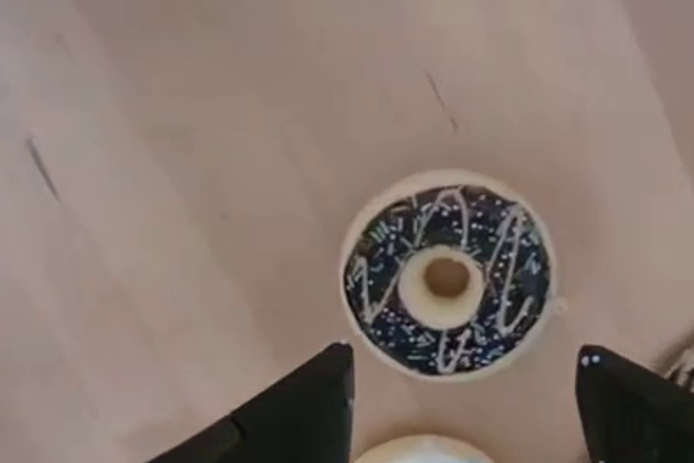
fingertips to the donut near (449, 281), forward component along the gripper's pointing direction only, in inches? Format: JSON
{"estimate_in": 4.2}
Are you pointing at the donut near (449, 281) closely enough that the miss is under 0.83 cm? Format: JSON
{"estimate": false}
